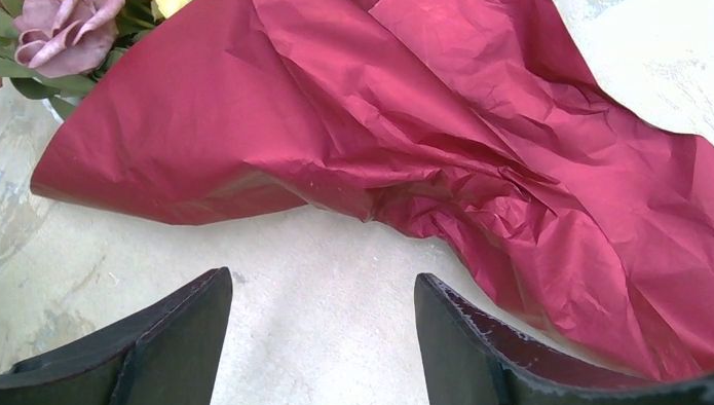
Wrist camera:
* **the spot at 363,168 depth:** 7.6 inches
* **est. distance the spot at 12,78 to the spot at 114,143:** 3.0 inches
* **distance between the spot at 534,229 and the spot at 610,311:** 1.9 inches
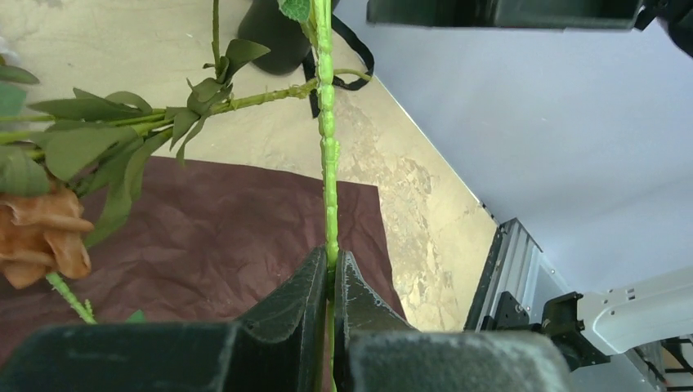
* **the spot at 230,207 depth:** 15.0 inches
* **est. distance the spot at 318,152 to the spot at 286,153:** 2.1 inches
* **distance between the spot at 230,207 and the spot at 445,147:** 19.9 inches
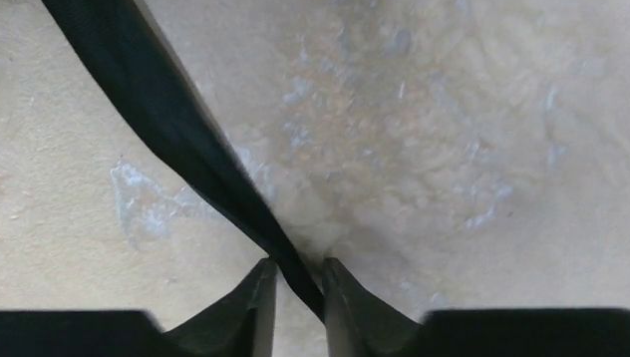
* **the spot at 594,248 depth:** 5.8 inches
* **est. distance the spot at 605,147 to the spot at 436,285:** 2.8 inches
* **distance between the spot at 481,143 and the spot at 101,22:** 4.6 inches
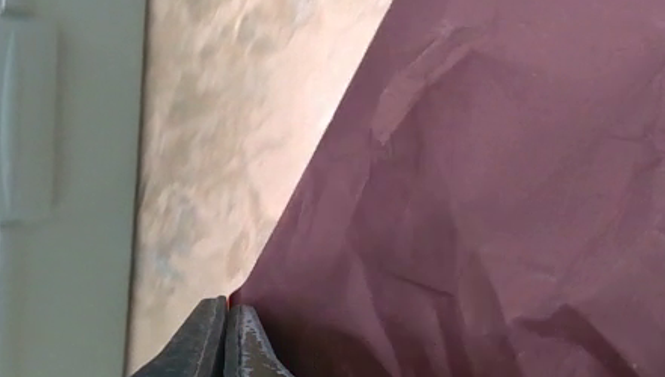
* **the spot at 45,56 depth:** 11.3 inches
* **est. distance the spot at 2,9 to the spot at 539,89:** 8.6 inches
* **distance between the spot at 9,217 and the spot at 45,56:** 3.0 inches
